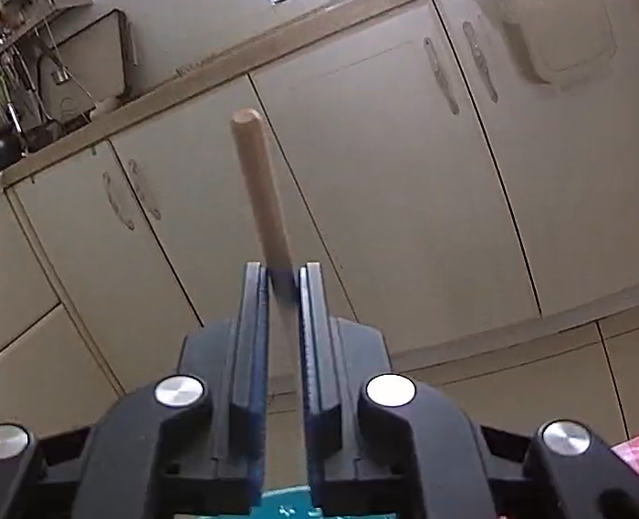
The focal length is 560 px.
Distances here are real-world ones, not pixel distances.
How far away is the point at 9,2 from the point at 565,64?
1.679 m

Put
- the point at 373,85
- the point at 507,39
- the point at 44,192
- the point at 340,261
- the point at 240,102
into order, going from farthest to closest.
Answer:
1. the point at 44,192
2. the point at 340,261
3. the point at 240,102
4. the point at 373,85
5. the point at 507,39

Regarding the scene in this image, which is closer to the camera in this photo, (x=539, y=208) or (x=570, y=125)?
(x=570, y=125)

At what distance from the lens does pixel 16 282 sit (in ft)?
4.141

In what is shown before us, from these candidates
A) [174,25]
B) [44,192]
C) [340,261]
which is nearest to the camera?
[340,261]

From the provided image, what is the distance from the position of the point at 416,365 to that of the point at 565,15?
0.789 m

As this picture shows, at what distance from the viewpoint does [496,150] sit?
956 millimetres

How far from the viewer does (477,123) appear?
37.07 inches

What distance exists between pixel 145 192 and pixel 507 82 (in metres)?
0.779

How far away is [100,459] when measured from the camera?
0.066 meters

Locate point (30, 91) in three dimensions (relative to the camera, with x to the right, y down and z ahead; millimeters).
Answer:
(-939, -514, 1589)

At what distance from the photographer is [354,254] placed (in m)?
1.124

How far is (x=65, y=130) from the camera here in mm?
1550

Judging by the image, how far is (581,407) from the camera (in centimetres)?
92.1

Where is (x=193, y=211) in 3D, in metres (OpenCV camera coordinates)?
(-0.266, -0.099, 1.171)

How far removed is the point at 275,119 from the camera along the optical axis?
1.033 meters

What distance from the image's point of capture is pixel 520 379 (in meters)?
1.062

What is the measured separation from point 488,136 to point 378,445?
94.5cm

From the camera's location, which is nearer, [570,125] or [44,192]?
[570,125]

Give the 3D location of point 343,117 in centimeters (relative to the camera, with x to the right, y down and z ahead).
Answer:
(4.5, -25.8, 100.1)

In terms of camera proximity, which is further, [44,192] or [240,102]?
[44,192]

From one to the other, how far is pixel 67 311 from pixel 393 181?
36.62 inches

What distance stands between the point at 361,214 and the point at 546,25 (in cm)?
50.2
